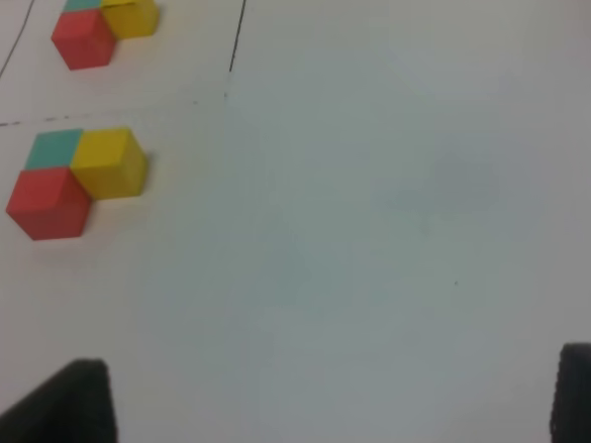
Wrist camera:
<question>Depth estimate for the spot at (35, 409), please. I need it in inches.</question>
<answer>3.8 in</answer>
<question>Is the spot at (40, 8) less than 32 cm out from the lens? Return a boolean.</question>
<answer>false</answer>
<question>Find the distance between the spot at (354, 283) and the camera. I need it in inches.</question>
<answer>16.2 in</answer>
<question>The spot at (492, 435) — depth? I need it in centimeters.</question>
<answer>33.7 cm</answer>
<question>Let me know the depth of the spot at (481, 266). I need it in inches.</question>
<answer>15.9 in</answer>
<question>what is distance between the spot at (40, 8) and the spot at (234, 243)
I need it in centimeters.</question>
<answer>41.3 cm</answer>
